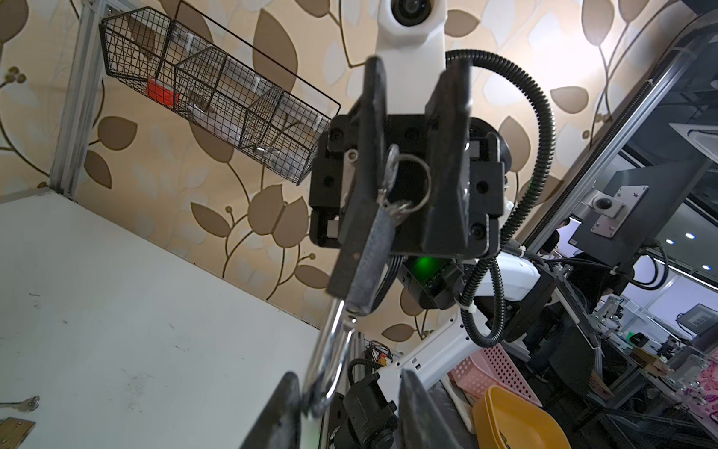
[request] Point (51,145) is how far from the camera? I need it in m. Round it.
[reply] 0.60 m
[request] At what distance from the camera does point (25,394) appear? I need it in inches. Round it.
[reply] 13 in
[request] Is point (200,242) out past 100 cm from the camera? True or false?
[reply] False
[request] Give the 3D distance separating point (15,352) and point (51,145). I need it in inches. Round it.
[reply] 18 in
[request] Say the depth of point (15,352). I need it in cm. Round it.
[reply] 36 cm
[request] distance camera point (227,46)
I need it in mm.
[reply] 575 mm
